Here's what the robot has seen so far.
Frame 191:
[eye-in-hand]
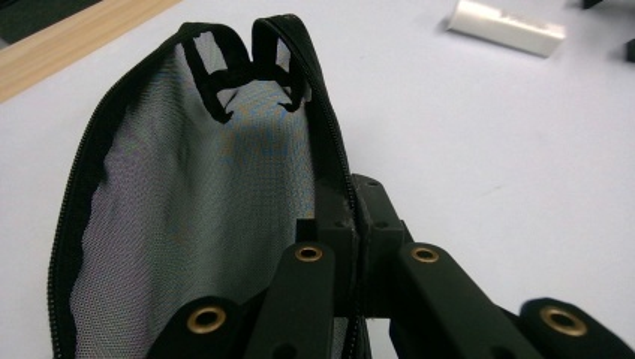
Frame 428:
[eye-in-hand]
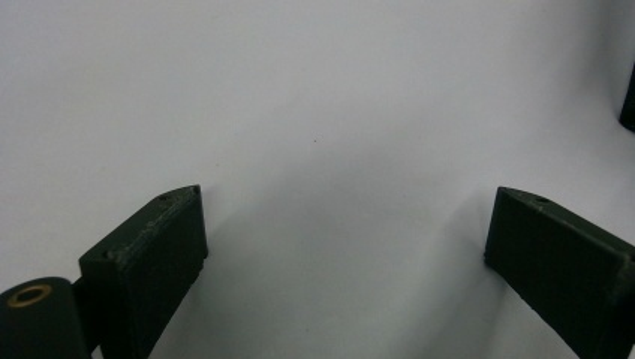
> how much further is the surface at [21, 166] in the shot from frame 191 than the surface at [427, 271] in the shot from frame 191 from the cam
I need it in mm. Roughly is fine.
136 millimetres.
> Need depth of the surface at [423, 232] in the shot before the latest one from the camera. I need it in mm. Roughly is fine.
185 millimetres.
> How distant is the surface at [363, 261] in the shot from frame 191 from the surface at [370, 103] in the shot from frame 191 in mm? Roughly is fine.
178 millimetres.
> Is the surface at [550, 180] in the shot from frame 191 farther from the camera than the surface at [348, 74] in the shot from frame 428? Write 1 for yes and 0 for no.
1
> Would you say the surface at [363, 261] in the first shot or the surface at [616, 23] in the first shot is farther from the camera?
The surface at [616, 23] in the first shot.
